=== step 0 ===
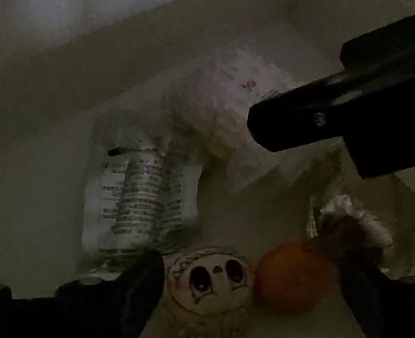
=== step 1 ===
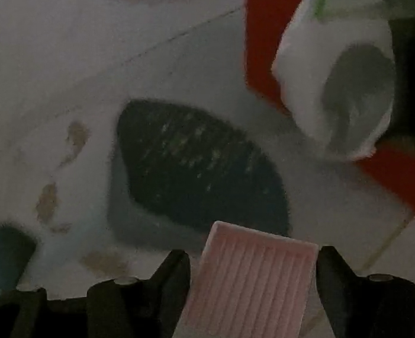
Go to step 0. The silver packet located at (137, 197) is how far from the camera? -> 0.223 metres
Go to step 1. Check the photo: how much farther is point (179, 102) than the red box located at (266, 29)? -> 0.053 metres
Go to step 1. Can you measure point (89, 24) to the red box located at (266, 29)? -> 0.246 metres
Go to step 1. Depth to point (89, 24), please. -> 0.479 metres
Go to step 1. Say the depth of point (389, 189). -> 0.299 metres
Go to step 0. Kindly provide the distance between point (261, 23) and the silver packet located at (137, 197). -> 0.164 metres
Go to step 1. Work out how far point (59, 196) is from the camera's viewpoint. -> 0.311 metres
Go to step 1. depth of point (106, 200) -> 0.308 metres
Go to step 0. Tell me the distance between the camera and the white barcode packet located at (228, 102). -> 0.220 metres
